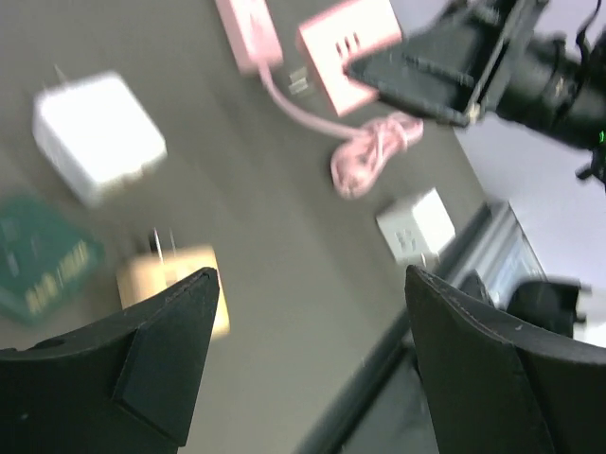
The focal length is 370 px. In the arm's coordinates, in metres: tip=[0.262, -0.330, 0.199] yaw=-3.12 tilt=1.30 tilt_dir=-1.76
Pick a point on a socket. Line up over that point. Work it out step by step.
Socket: pixel (354, 28)
Where the gripper would land: (173, 317)
Offset right in the image ≈ 0.040 m
Offset up in the image ≈ 0.167 m
Image right, in the arm's axes = (cos(yaw), sin(yaw)) = (cos(-3.12), sin(-3.12)) = (-1.000, -0.022)
Image up, in the arm's axes = (-sin(yaw), cos(yaw)) = (0.022, -1.000)
Move = offset right · image right + offset up · image up = 0.040 · (-1.000, -0.022) + 0.167 · (0.022, -1.000) = (-0.036, -0.168) m
Goal = tip + move = (0.262, -0.330) + (-0.036, -0.168) = (0.226, -0.498) m
Length of the move = √((-0.036)² + (-0.168)²) = 0.172 m
Lined up before the move (within 0.02 m)? 0.172 ≥ 0.02, so no
